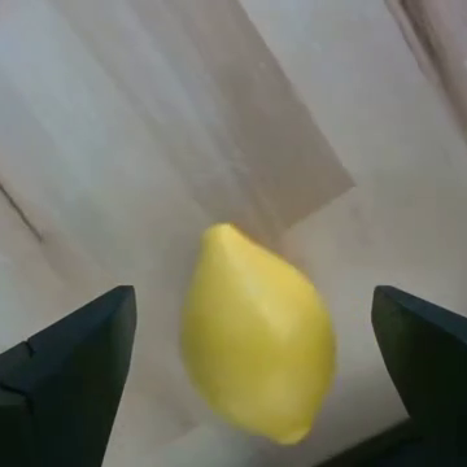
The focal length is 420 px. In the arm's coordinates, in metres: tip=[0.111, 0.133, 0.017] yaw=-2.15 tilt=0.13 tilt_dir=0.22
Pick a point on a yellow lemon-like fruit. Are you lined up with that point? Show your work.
Yellow lemon-like fruit: pixel (258, 337)
Spot straight below the gripper: (267, 302)
Error right in the picture ≈ -0.003 m
Error up in the picture ≈ -0.007 m
Picture right, in the arm's axes = (cos(yaw), sin(yaw)) = (cos(-2.15), sin(-2.15)) = (-0.547, -0.837)
Picture up, in the arm's axes = (-sin(yaw), cos(yaw)) = (0.837, -0.547)
Move = error right × picture right + error up × picture up = -0.003 × (-0.547, -0.837) + (-0.007) × (0.837, -0.547) = (-0.004, 0.006) m
Target = tip + move = (0.111, 0.133) + (-0.004, 0.006) = (0.107, 0.139) m
Distance to move = √((-0.004)² + 0.006²) = 0.007 m
Lined up (within 0.02 m)? 0.007 < 0.02, so yes
